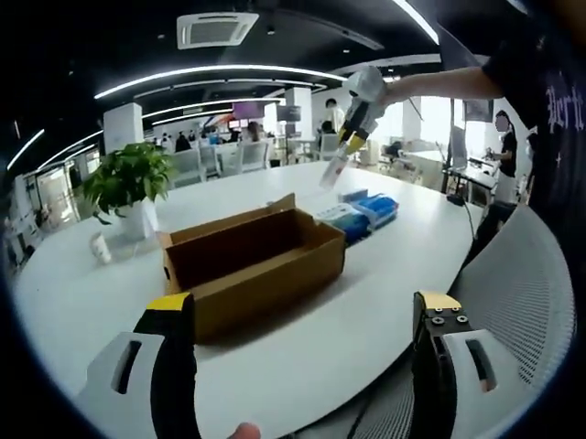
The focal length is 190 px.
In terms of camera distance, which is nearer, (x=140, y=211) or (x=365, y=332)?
(x=365, y=332)

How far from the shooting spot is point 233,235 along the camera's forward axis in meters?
0.36

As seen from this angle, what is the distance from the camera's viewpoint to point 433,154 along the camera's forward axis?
2.27 metres

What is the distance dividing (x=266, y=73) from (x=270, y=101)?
5.462 ft

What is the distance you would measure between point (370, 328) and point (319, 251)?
0.15 m

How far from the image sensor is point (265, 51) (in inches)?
129.31

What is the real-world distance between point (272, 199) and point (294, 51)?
4.65 meters

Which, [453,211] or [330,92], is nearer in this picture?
[453,211]

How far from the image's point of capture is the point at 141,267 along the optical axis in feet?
1.15

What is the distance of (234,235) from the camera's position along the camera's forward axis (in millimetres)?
361

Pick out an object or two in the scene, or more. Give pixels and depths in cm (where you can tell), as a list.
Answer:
- clear pack (331, 170)
- box (252, 247): 38.7 cm

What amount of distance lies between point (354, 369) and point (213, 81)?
5951 millimetres

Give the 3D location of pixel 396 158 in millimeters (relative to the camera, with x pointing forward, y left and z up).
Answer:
(4179, -2295, 1267)

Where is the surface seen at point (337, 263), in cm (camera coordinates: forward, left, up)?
(32.9, -6.4, -9.3)

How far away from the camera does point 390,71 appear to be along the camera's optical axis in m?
3.94

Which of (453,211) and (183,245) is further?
(453,211)

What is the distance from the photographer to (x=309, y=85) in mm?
5694

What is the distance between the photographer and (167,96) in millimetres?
4136
